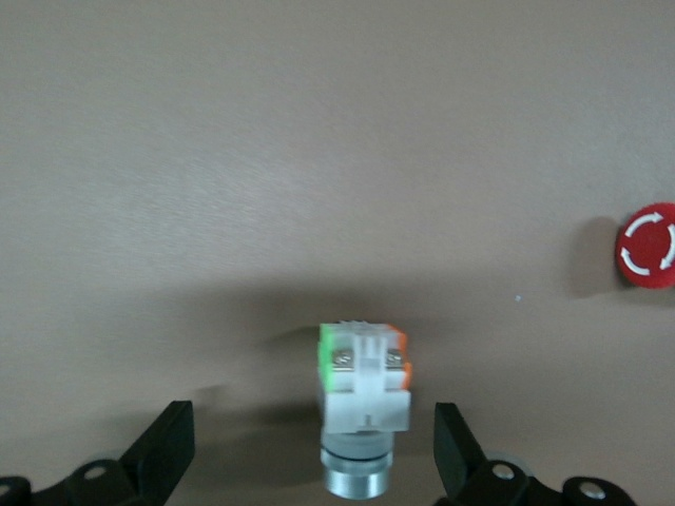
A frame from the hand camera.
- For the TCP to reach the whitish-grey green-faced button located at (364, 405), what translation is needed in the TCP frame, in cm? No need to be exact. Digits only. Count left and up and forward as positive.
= -2, 1, -2
